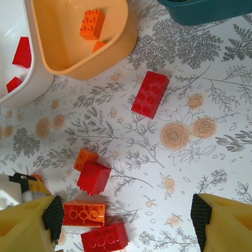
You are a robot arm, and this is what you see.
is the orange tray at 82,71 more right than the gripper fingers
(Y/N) N
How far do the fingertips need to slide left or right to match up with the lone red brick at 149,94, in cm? right by 3.6 cm
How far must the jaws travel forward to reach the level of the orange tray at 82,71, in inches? 10.2 in
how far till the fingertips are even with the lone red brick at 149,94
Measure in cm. 21.6 cm
